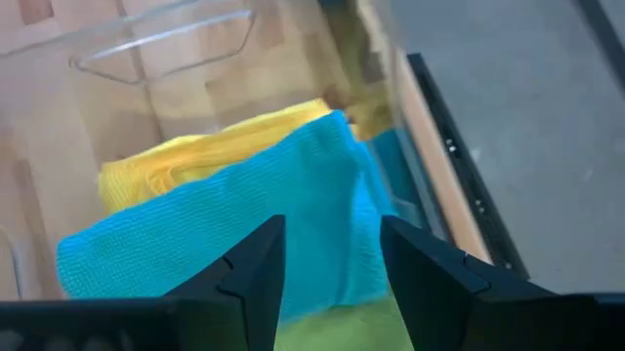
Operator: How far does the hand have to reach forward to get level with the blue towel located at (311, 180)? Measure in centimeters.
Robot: roughly 4.0 centimeters
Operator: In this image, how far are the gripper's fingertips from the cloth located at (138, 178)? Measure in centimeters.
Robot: roughly 11.6 centimeters
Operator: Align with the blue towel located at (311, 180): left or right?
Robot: left
